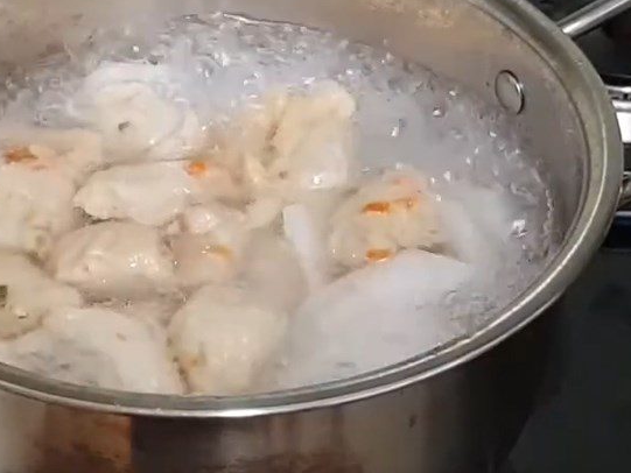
Relative to the camera, the dumpling in water seen at (372, 318) sits at a depth of 597 mm.
